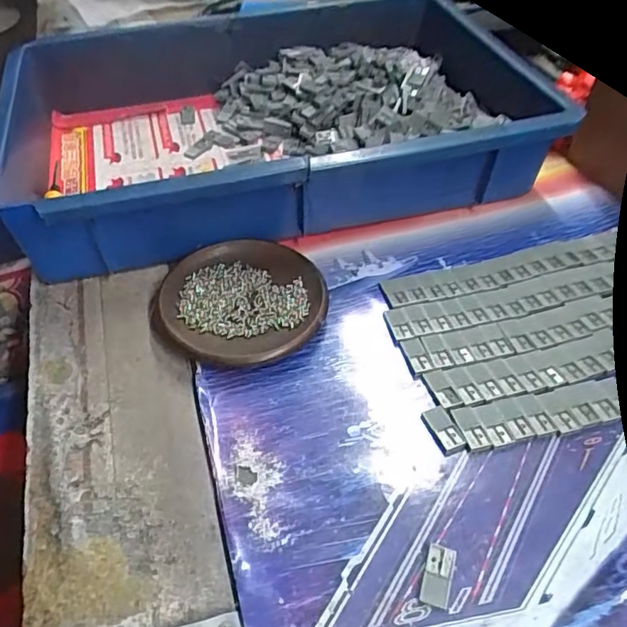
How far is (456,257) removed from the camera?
0.41m

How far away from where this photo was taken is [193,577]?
25.7cm

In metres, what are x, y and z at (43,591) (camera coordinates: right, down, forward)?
(-0.133, 0.137, 0.252)

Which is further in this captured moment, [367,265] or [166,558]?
[367,265]

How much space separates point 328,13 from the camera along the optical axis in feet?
1.85

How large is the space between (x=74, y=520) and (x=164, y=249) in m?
0.20

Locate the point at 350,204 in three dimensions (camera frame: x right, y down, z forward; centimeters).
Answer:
(2.8, -8.2, 41.0)

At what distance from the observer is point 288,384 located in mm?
334

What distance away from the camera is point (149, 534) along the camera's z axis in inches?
10.66

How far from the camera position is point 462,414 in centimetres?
31.8

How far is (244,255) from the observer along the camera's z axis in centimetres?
39.5

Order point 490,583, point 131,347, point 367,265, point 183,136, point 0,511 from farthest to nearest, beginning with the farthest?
point 0,511 → point 183,136 → point 367,265 → point 131,347 → point 490,583

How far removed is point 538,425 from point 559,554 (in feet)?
0.24

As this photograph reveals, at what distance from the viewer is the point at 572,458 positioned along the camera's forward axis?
0.30 meters

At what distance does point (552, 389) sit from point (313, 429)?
0.15 metres

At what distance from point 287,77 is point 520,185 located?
247 millimetres

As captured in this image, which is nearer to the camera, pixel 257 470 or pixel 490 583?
pixel 490 583

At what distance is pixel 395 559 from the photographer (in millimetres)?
263

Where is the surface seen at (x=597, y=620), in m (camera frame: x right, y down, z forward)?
(0.131, 0.142, 0.246)

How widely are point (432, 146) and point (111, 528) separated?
0.31 meters

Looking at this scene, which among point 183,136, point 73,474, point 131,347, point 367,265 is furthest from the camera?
point 183,136

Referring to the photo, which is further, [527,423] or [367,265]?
[367,265]

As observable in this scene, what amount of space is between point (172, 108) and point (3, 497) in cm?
87.4
